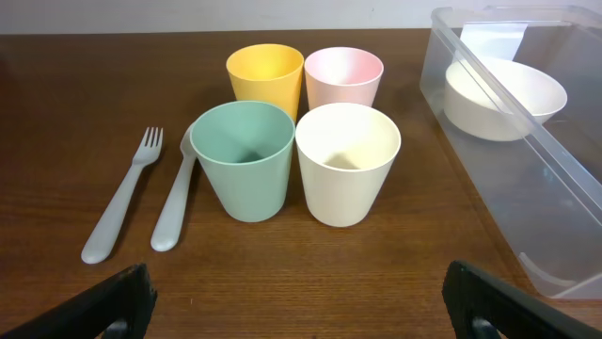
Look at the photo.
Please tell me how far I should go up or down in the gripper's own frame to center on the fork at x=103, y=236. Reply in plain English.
The gripper's vertical error to the fork at x=103, y=236, expressed in its own frame, is 8.9 cm down.
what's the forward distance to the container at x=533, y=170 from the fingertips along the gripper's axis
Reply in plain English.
Around 11.7 cm to go.
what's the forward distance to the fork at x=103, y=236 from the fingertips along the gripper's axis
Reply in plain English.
Around 13.1 cm to go.
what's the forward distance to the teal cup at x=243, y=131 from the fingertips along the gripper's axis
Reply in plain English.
Around 18.7 cm to go.
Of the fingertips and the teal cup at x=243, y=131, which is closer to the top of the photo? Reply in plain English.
The teal cup at x=243, y=131 is closer to the top edge than the fingertips.
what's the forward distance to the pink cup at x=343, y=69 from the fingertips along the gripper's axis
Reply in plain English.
Around 27.5 cm to go.
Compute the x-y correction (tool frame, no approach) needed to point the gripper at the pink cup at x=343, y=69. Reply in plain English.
4.5 cm to the right and 2.5 cm up in the tool frame.
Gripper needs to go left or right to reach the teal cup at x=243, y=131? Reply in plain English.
Hmm, left.
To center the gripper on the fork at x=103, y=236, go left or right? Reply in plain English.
I'd say left.
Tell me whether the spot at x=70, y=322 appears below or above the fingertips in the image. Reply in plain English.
The spot at x=70, y=322 appears below the fingertips in the image.
